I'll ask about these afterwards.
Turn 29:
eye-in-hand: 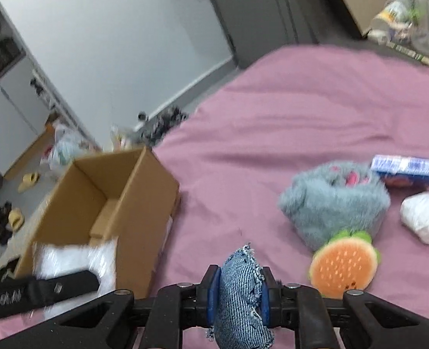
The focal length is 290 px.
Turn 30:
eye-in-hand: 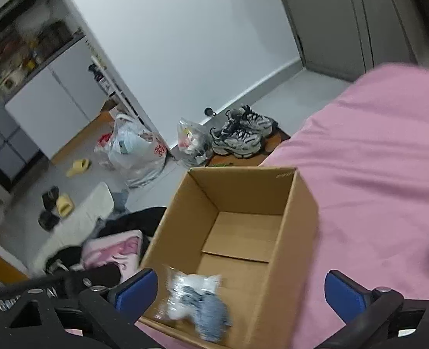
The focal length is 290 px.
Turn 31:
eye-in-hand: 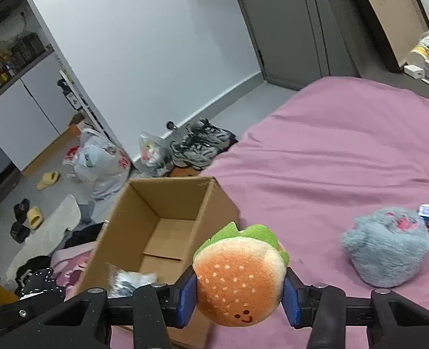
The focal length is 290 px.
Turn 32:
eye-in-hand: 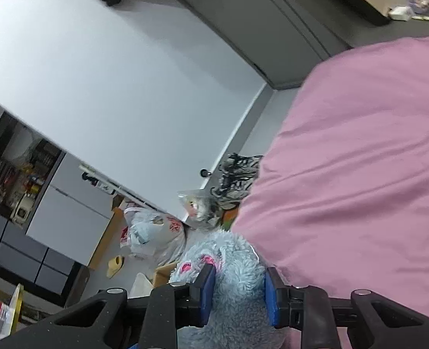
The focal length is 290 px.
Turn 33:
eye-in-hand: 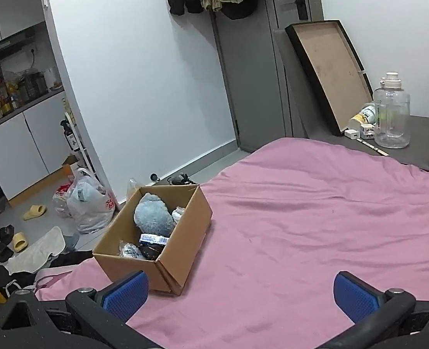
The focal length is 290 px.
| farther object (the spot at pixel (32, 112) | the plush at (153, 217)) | the spot at pixel (32, 112) |
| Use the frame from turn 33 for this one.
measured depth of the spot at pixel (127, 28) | 135.6 cm |
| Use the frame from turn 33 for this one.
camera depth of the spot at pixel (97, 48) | 129.8 cm |
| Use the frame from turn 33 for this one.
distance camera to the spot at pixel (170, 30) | 150.4 cm |
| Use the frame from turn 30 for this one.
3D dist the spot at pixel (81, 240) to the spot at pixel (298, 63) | 151.5 cm |
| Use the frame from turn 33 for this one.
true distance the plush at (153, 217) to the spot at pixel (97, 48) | 114.4 cm |
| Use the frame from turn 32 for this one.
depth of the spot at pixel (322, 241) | 32.1 cm |
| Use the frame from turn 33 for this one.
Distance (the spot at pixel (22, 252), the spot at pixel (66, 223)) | 36.6 cm |
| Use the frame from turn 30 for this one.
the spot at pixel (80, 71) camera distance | 205.4 cm |
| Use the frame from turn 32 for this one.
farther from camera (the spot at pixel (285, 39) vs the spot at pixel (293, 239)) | the spot at pixel (285, 39) |
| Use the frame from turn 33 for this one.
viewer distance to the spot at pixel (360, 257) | 41.4 cm |
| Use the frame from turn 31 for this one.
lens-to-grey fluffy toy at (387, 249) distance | 24.3 cm |
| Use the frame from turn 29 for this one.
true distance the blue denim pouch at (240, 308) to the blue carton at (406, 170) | 22.0 cm |
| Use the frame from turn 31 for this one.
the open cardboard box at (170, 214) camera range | 46.1 cm |
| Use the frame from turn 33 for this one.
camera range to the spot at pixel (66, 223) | 166.3 cm |
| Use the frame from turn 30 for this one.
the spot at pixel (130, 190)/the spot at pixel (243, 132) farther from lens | the spot at pixel (130, 190) |
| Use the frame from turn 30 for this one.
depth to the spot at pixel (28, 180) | 240.7 cm |
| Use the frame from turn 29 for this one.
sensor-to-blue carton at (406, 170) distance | 23.3 cm |
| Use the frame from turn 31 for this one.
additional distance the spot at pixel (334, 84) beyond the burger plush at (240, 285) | 45.7 cm |
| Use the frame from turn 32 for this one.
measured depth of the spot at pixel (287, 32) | 117.1 cm |
